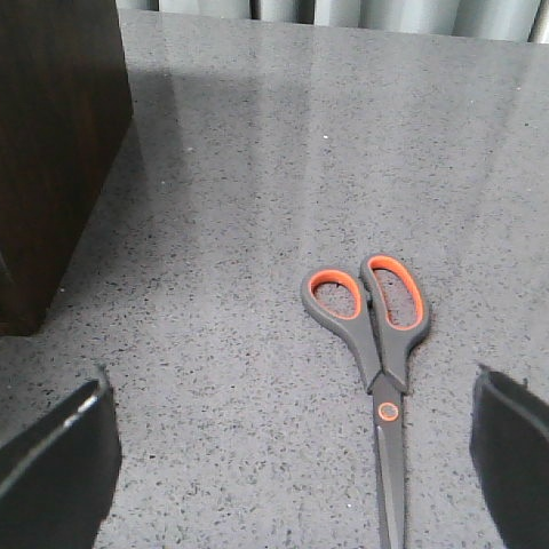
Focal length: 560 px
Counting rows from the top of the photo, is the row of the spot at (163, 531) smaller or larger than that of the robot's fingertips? larger
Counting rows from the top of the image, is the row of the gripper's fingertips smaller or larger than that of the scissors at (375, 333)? larger
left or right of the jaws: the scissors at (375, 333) right
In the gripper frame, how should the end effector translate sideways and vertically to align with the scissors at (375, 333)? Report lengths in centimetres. 4.9 to the right, 8.6 down
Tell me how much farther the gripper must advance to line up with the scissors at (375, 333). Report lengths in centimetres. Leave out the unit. 19.9
